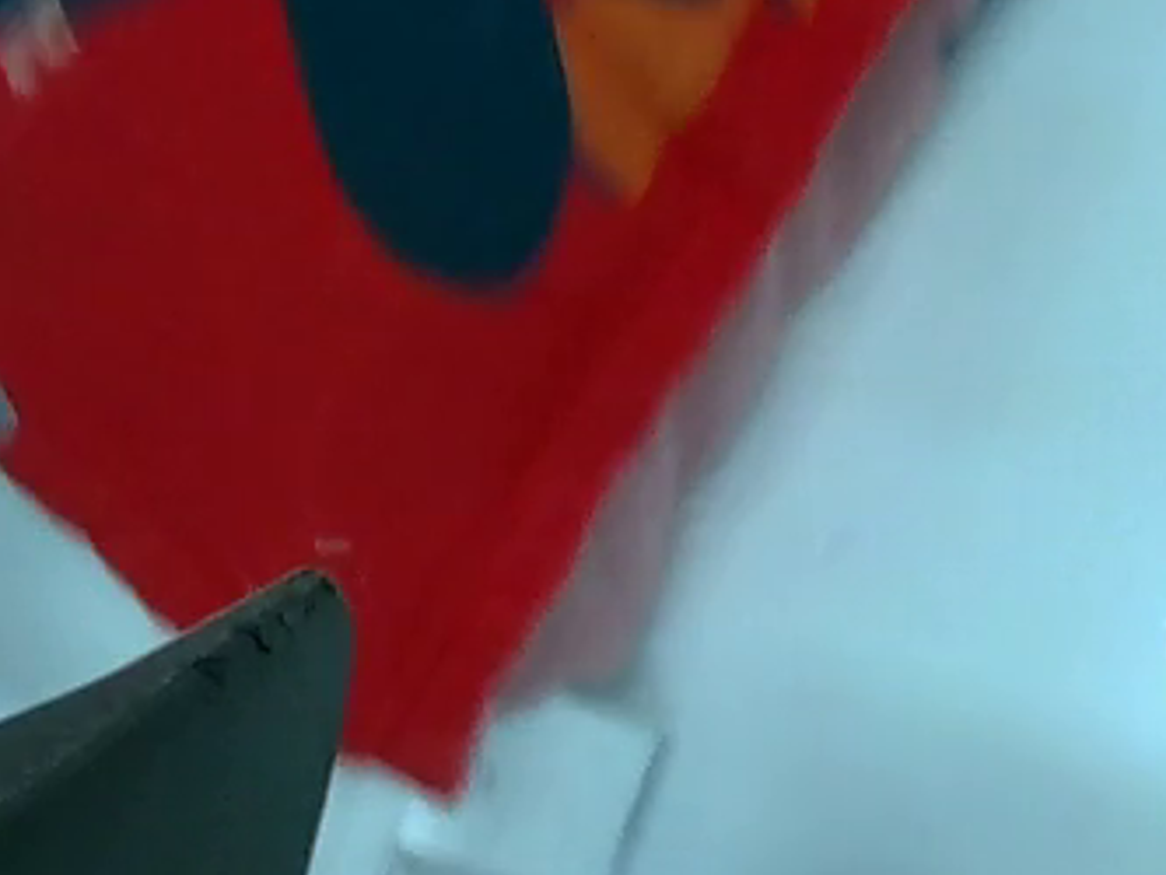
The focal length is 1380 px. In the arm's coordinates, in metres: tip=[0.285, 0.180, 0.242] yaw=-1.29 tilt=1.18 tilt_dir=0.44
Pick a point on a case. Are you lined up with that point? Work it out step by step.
Case: at (418, 61)
Where the gripper would land if lowered straight down: (1108, 728)
Gap right in the image ≈ -0.128 m
Gap up in the image ≈ 0.149 m
Image right, in the arm's axes = (cos(yaw), sin(yaw)) = (cos(-1.29), sin(-1.29)) = (0.277, -0.961)
Image up, in the arm's axes = (-sin(yaw), cos(yaw)) = (0.961, 0.277)
Move = gap right × image right + gap up × image up = -0.128 × (0.277, -0.961) + 0.149 × (0.961, 0.277) = (0.108, 0.164) m
Goal = tip + move = (0.285, 0.180) + (0.108, 0.164) = (0.393, 0.344) m
Length of the move = √(0.108² + 0.164²) = 0.196 m
Lined up (within 0.02 m)? 0.196 ≥ 0.02, so no
